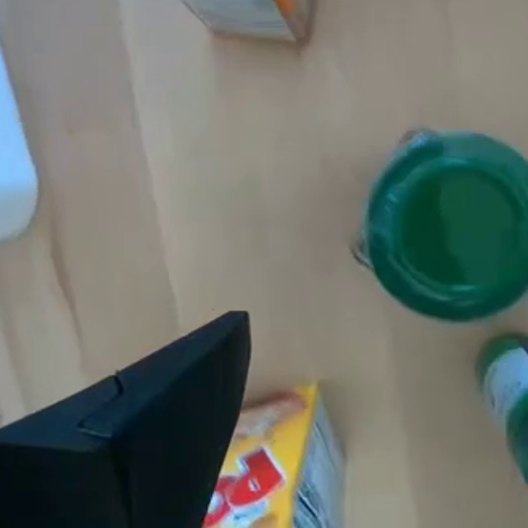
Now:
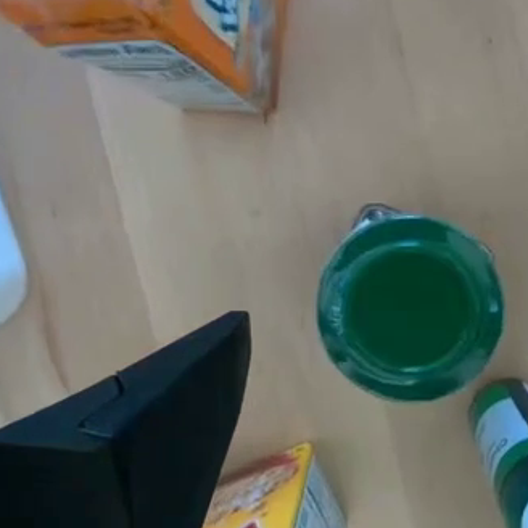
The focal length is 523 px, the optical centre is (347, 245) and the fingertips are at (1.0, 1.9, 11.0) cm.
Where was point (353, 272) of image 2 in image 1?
[406, 186]
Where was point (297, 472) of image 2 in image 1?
[304, 408]
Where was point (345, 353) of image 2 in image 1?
[392, 268]
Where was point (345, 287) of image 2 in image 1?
[397, 201]
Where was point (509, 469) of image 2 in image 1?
[525, 413]
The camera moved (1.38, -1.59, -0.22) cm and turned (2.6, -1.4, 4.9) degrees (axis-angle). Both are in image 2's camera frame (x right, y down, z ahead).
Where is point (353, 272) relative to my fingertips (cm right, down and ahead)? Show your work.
In image 1: (406, 186)
Lens distortion: small
Corrected for the turn = (406, 186) rotated by (-2.6, 1.4, -4.9) degrees = (414, 204)
Parallax in y = 204 − 272 = -68 px
Pixels from centre = 204 − 245 = -41 px
Depth = (focal length × move down − pixels from centre × move ahead) ÷ parallax = (523 × (-1.59) − (-41) × (-0.22)) ÷ (-68) = (-831.57 − 9.02) ÷ (-68) = -840.59 ÷ (-68) = 12.4 cm
Right of the camera = (x − centre x) × depth ÷ focal length = (353 − 347) × 12.4 ÷ 523 = 0.1 cm
Down from the camera = (y − centre y) × depth ÷ focal length = (272 − 245) × 12.4 ÷ 523 = 0.6 cm
Offset = (right, down, depth) − fingertips = (0.1, 0.6, 12.4) − (1.0, 1.9, 11.0) = (-0.9, -1.3, 1.4) cm
Would the fingertips close on that exact spot? no
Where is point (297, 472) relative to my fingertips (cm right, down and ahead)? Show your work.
In image 1: (304, 408)
Lens distortion: small
Corrected for the turn = (304, 408) rotated by (-2.6, 1.4, -4.9) degrees = (332, 437)
Parallax in x = 332 − 297 = 35 px
Pixels from centre = 332 − 347 = -15 px
Depth = (focal length × move right − pixels from centre × move ahead) ÷ parallax = (523 × 1.38 − (-15) × (-0.22)) ÷ 35 = (721.74 − 3.3) ÷ 35 = 718.44 ÷ 35 = 20.5 cm
Right of the camera = (x − centre x) × depth ÷ focal length = (297 − 347) × 20.5 ÷ 523 = -2.0 cm
Down from the camera = (y − centre y) × depth ÷ focal length = (472 − 245) × 20.5 ÷ 523 = 8.9 cm
Offset = (right, down, depth) − fingertips = (-2.0, 8.9, 20.5) − (1.0, 1.9, 11.0) = (-3.0, 7.0, 9.5) cm
Would the fingertips close on that exact spot? no
